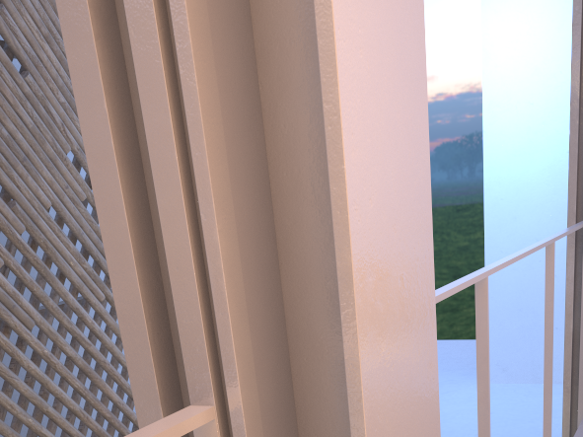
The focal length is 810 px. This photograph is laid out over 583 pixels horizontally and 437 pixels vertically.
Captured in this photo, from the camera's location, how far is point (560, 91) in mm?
8219

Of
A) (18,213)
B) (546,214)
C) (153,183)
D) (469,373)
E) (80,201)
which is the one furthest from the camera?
(469,373)

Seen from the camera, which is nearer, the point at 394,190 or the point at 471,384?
the point at 394,190

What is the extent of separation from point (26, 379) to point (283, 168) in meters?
2.40

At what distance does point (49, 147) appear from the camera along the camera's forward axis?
116 inches

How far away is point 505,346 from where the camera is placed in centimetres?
850

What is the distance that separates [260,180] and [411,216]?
0.10 meters

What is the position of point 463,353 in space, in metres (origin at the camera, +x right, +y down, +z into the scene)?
(2.14, 1.56, 10.34)

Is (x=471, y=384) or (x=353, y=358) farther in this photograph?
(x=471, y=384)

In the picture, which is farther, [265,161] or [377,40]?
[265,161]

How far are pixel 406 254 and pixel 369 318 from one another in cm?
8

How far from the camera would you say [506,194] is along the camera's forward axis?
8.46 m

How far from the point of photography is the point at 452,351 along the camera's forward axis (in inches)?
415

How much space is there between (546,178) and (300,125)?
8.12m

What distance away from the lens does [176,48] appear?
49 centimetres

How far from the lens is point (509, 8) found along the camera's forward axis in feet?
27.6

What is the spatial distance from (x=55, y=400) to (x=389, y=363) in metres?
2.56

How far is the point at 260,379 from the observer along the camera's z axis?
0.52 metres

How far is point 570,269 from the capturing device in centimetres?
219

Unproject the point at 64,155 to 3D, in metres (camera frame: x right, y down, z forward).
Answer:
(-0.73, -0.17, 3.02)

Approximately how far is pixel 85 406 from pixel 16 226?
2.20 feet

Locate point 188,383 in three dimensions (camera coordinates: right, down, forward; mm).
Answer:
(-64, 95, 507)

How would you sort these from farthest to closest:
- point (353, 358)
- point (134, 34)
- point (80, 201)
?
point (80, 201)
point (134, 34)
point (353, 358)
